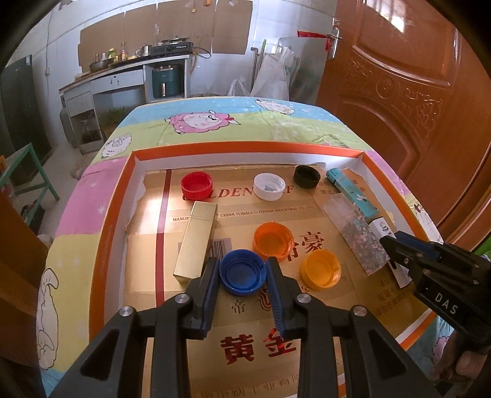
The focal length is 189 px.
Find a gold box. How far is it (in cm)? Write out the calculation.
Location: (196, 241)
Opposite edges: (182, 238), (210, 247)
Size in the image = sqrt((210 - 182)^2 + (247 - 238)^2) = 29 px
True size ≈ 2.0 cm
Distance from the camera = focal length * true size / size in the image = 189 * 2.0 / 29 = 13.0 cm
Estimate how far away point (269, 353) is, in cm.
9.6
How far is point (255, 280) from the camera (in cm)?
11.9
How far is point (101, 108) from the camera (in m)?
1.12
